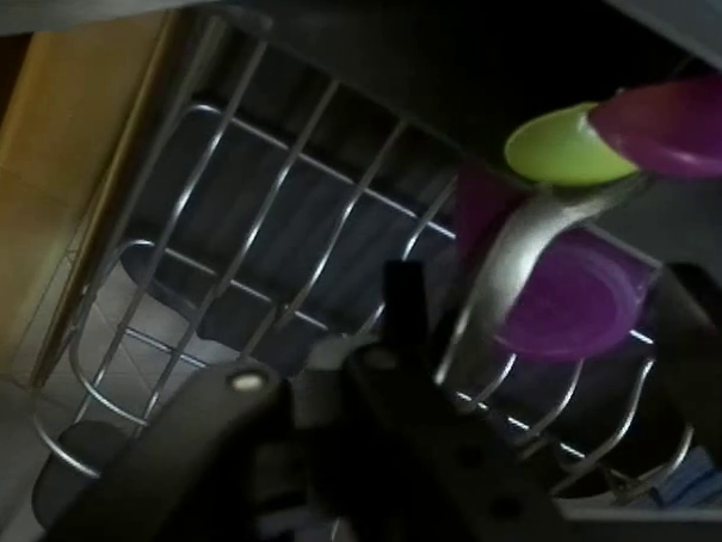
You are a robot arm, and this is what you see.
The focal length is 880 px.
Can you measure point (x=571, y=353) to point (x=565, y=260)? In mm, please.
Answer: Estimated: 39 mm.
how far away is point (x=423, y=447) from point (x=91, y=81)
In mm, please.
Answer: My estimate is 364 mm.
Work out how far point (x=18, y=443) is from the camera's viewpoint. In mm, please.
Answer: About 602 mm.
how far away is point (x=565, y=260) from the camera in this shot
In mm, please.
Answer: Roughly 252 mm from the viewpoint.
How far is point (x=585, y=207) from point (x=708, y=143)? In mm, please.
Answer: Roughly 41 mm in a straight line.
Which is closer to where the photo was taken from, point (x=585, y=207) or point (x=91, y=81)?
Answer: Point (x=585, y=207) is nearer the lens.
